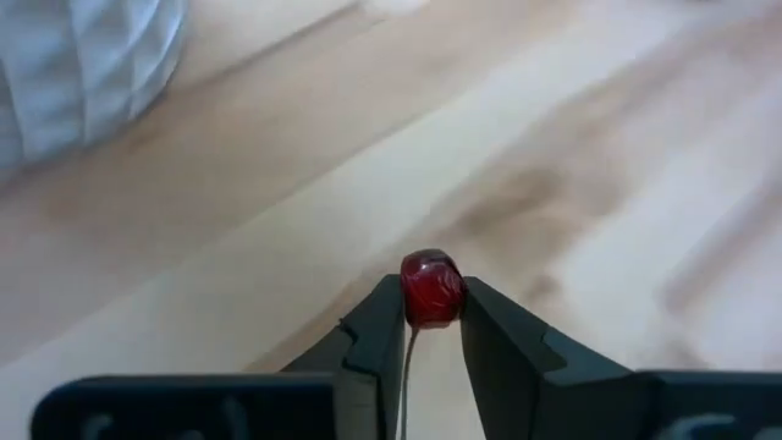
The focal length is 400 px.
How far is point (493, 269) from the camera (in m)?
0.17
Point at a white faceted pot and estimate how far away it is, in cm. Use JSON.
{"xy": [88, 49], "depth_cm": 10.0}
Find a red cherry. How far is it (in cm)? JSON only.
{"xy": [433, 281], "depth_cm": 9.9}
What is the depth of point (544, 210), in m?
0.18
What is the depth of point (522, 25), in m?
0.19
